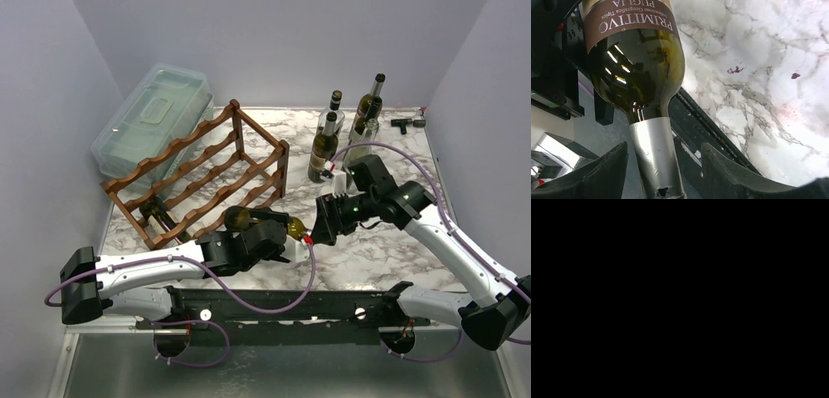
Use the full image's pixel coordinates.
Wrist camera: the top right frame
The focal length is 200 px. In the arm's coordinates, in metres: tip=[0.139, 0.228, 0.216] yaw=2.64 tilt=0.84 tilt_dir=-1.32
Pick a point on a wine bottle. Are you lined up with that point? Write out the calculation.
Wine bottle: pixel (635, 59)
Going straight down, the gripper lands at: (663, 145)
Gap right in the image ≈ -0.006 m
Gap up in the image ≈ 0.064 m
Image right, in the arm's axes = (cos(yaw), sin(yaw)) = (cos(2.64), sin(2.64)) = (-0.877, 0.481)
Image up, in the arm's axes = (-sin(yaw), cos(yaw)) = (-0.481, -0.877)
Move = gap right * image right + gap up * image up = -0.006 * (-0.877, 0.481) + 0.064 * (-0.481, -0.877) = (-0.026, -0.059) m
New position = tip + move = (0.139, 0.228) + (-0.026, -0.059) = (0.113, 0.169) m
Distance to move = sqrt((-0.026)^2 + (-0.059)^2) = 0.064 m
Lined up (within 0.02 m)? 0.064 >= 0.02, so no
